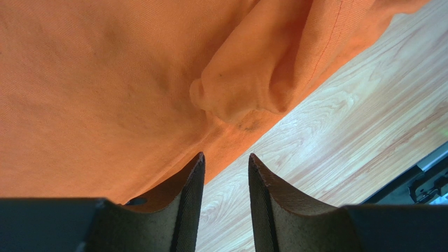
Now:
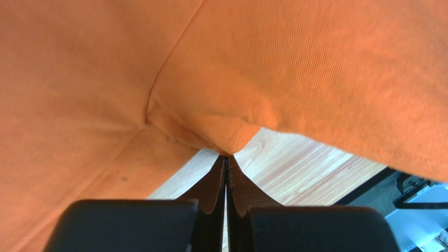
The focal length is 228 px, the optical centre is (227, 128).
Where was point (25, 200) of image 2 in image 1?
[140, 167]
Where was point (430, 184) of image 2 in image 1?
[441, 194]
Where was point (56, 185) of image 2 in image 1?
[161, 157]
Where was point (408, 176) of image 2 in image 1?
[420, 185]
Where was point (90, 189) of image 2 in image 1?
[181, 164]
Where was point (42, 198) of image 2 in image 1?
[150, 167]
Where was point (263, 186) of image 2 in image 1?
[298, 180]
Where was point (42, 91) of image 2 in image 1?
[177, 86]
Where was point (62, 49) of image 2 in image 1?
[196, 60]
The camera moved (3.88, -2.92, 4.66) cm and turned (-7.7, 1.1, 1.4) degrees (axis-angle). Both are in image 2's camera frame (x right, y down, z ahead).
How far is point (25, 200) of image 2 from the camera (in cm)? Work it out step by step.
Same point in image 1: (140, 167)
Lens distortion: small
Corrected for the turn = (140, 167) rotated by (7.7, -1.1, -1.4) degrees = (137, 138)
Shift in x = 137 - 25 = 112 px
Pixels from centre = 137 - 227 = -90 px
Depth = (focal length · move right - pixels from centre · move ahead) / shift = (228 · 3.88 - (-90) · 4.66) / 112 = (884.64 - (-419.4)) / 112 = 1304.04 / 112 = 11.6 cm
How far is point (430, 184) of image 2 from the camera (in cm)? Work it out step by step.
Same point in image 1: (441, 194)
Lens distortion: small
Corrected for the turn = (441, 194) rotated by (7.7, -1.1, -1.4) degrees = (428, 156)
Shift in y = 156 - 184 = -28 px
Pixels from centre = 156 - 128 = 28 px
Depth = (focal length · move down - pixels from centre · move ahead) / shift = (228 · (-2.92) - 28 · 4.66) / (-28) = (-665.76 - 130.48) / (-28) = -796.24 / (-28) = 28.4 cm
